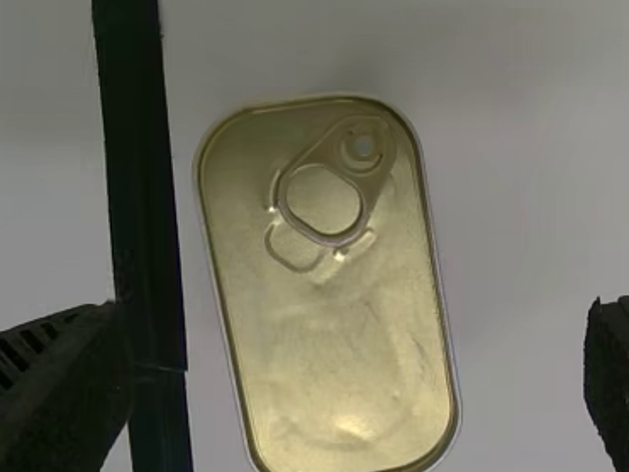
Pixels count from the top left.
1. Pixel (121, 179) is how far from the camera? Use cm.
21.2 cm
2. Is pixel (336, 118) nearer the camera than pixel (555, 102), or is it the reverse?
pixel (336, 118)
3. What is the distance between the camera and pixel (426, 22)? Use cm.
21.2 cm
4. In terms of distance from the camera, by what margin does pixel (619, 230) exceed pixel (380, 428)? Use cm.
4.7 cm
